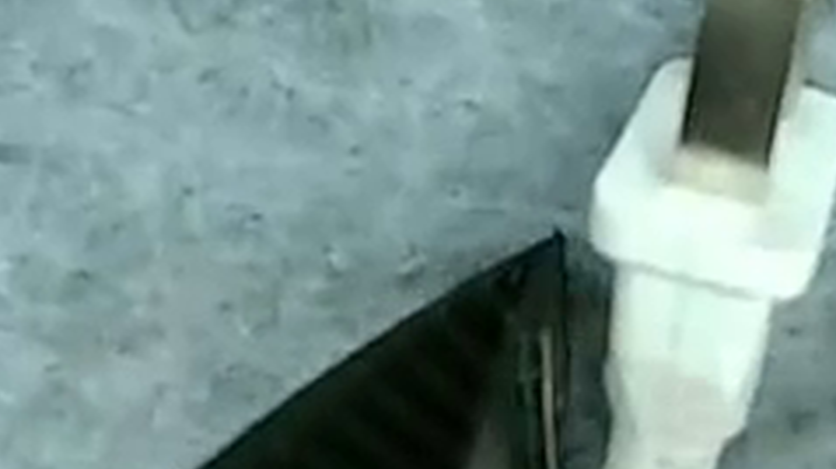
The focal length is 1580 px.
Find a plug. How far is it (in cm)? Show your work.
Position in the image: (715, 183)
Edges: (592, 196), (802, 292)
Size in pixels = √((802 - 592)² + (292 - 196)²) = 231 px
Actual size ≈ 1.5 cm
Depth = focal length · actual size / size in pixels = 1580 · 1.5 / 231 = 10.3 cm
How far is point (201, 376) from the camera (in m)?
0.125
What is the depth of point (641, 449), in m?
0.110
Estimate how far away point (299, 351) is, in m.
0.124
